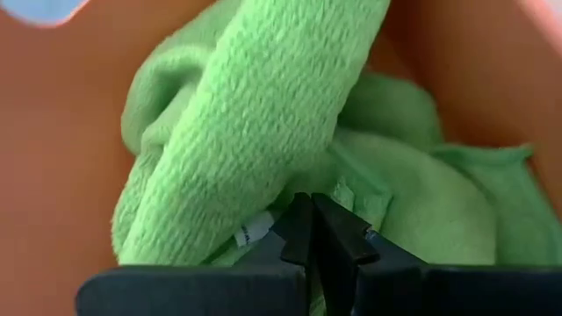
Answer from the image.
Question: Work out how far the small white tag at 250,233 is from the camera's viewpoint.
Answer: 89 mm

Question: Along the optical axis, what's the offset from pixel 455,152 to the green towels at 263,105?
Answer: -39 mm

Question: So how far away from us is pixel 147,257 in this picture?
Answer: 78 mm

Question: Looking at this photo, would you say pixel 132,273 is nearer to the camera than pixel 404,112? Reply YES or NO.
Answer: YES

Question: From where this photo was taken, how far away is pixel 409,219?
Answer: 103 mm

